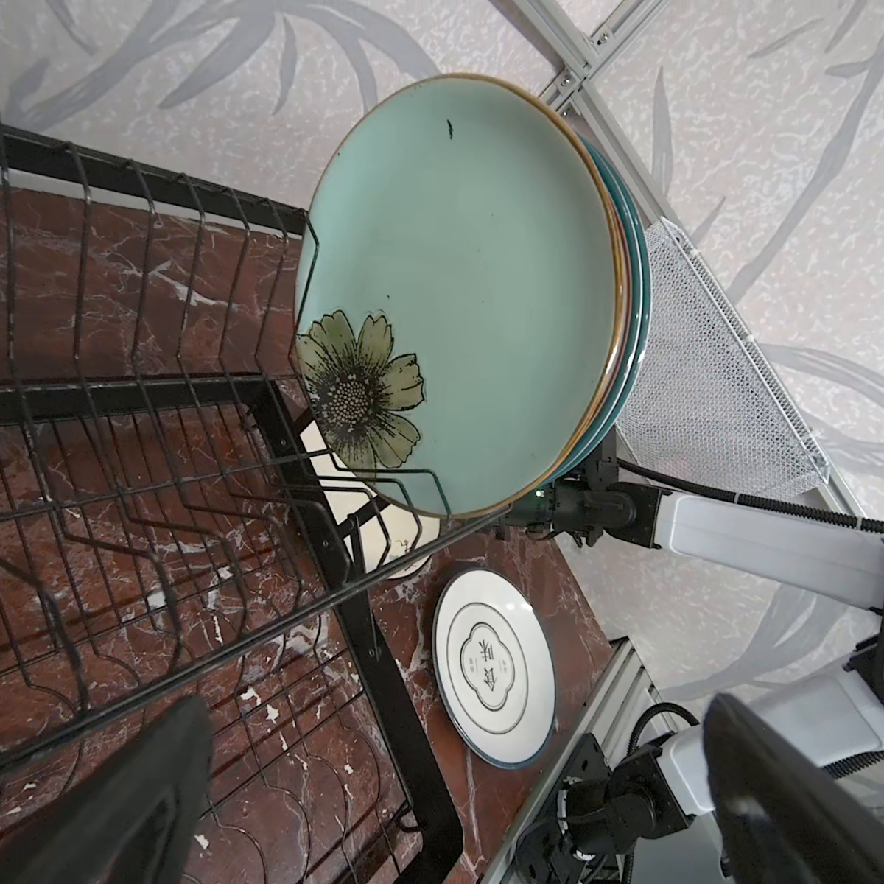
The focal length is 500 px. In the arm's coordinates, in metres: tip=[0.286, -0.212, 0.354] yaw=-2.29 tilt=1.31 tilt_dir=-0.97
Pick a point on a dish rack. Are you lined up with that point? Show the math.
Dish rack: at (69, 544)
Where the gripper would land, going straight down: (45, 852)
Error right in the picture ≈ -0.063 m (as if seen from straight overhead; perspective puts the point's pixel right of the landing spot)
Error up in the picture ≈ 0.159 m
Picture right, in the arm's axes = (cos(yaw), sin(yaw)) = (cos(-2.29), sin(-2.29)) = (-0.659, -0.752)
Picture up, in the arm's axes = (-sin(yaw), cos(yaw)) = (0.752, -0.659)
Move = error right · picture right + error up · picture up = -0.063 · (-0.659, -0.752) + 0.159 · (0.752, -0.659) = (0.161, -0.057) m
New position = tip + move = (0.286, -0.212) + (0.161, -0.057) = (0.447, -0.269) m
Distance to move = √(0.161² + (-0.057)²) = 0.171 m
Lined up (within 0.02 m)? 0.171 ≥ 0.02, so no
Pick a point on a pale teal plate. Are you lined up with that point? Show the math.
Pale teal plate: at (462, 302)
Where the gripper would land, going straight down: (45, 852)
Error right in the picture ≈ 0.029 m
Error up in the picture ≈ 0.194 m
Picture right, in the arm's axes = (cos(yaw), sin(yaw)) = (cos(-2.29), sin(-2.29)) = (-0.659, -0.752)
Picture up, in the arm's axes = (-sin(yaw), cos(yaw)) = (0.752, -0.659)
Move = error right · picture right + error up · picture up = 0.029 · (-0.659, -0.752) + 0.194 · (0.752, -0.659) = (0.127, -0.150) m
New position = tip + move = (0.286, -0.212) + (0.127, -0.150) = (0.413, -0.362) m
Distance to move = √(0.127² + (-0.150)²) = 0.197 m
Lined up (within 0.02 m)? 0.197 ≥ 0.02, so no
